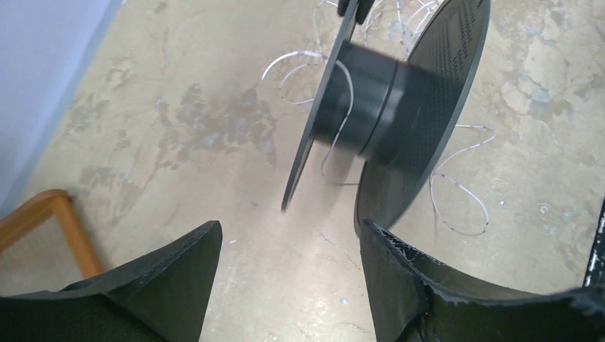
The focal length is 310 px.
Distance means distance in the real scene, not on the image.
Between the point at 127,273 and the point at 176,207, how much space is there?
13.42 inches

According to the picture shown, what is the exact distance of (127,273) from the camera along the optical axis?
0.265 feet

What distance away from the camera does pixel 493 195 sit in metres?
0.350

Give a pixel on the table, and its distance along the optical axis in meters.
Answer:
(178, 121), 0.424 meters

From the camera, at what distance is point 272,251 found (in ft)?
1.219

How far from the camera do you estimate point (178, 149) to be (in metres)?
0.416

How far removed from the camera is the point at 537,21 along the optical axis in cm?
38.2

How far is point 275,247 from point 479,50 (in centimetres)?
29.6

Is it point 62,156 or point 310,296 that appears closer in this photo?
point 310,296

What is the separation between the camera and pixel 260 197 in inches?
15.22

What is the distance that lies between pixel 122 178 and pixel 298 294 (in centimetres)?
28.6

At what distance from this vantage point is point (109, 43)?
1.538 ft

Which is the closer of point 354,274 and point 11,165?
point 354,274

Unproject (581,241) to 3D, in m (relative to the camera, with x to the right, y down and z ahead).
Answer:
(0.298, 0.073, 0.328)

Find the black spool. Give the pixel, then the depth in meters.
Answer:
(389, 107), 0.200 meters

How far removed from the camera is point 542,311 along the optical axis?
0.041 m

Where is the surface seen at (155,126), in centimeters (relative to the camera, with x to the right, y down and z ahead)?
(-21.2, -6.7, 42.8)

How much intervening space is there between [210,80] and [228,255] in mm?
242

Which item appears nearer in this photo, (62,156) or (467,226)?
(467,226)
